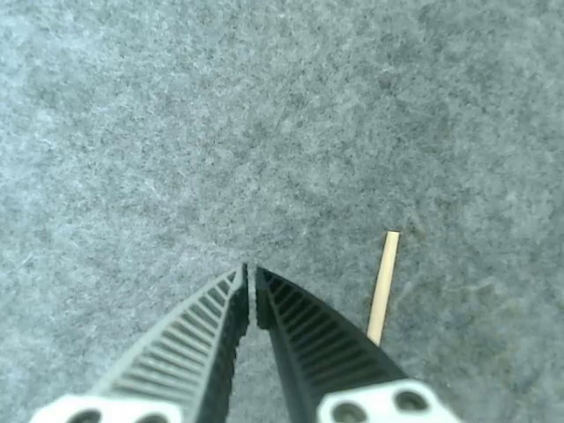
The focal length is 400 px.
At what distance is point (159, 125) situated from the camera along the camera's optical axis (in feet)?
0.468

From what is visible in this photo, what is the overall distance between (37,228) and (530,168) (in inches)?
7.64

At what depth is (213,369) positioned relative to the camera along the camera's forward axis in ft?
0.285

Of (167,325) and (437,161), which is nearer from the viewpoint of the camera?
(167,325)

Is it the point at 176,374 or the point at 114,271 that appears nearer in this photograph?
the point at 176,374

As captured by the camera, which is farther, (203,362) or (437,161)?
(437,161)

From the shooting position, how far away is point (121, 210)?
145 millimetres

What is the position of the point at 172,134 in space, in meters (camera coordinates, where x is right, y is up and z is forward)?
(-0.039, 0.028, 0.144)

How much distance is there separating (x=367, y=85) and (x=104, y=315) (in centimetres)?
13.2

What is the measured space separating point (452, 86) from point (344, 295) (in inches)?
3.67

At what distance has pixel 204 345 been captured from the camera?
9.3 centimetres

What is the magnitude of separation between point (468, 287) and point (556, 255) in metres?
0.044

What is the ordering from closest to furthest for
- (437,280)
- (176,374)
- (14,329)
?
(176,374), (14,329), (437,280)

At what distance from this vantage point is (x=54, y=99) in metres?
0.137

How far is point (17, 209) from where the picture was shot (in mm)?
140

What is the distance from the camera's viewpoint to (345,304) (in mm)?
163

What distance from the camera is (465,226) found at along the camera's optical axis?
166mm

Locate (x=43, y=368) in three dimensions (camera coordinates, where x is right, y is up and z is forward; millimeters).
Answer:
(-88, -58, 148)

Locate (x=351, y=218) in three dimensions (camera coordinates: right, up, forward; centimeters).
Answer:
(2.8, -0.2, 15.8)

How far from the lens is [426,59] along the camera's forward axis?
15.4 cm

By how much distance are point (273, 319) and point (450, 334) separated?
0.102 meters

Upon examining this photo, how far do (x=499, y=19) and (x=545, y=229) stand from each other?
9.0 centimetres

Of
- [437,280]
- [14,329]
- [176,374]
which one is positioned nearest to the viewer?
[176,374]
